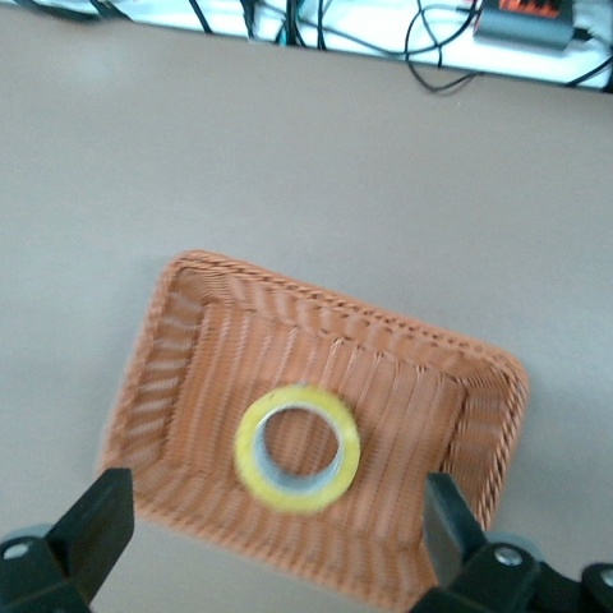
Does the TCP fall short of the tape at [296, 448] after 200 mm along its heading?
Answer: yes
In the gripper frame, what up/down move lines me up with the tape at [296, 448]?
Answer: down: 104 mm
